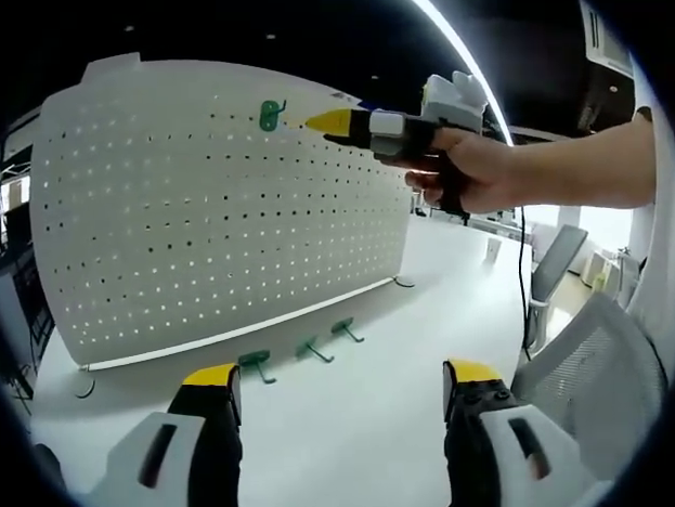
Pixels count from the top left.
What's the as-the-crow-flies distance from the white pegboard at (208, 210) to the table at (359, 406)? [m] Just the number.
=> 0.291
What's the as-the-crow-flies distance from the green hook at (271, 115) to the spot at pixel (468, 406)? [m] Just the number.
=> 0.341
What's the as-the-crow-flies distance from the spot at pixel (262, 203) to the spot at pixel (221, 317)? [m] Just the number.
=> 0.174
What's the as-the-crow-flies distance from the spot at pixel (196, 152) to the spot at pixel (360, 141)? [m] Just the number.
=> 0.188
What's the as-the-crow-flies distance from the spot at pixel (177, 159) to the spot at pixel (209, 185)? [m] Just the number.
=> 0.055
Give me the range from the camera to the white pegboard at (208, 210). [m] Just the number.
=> 0.246
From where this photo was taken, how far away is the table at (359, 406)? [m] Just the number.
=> 0.217
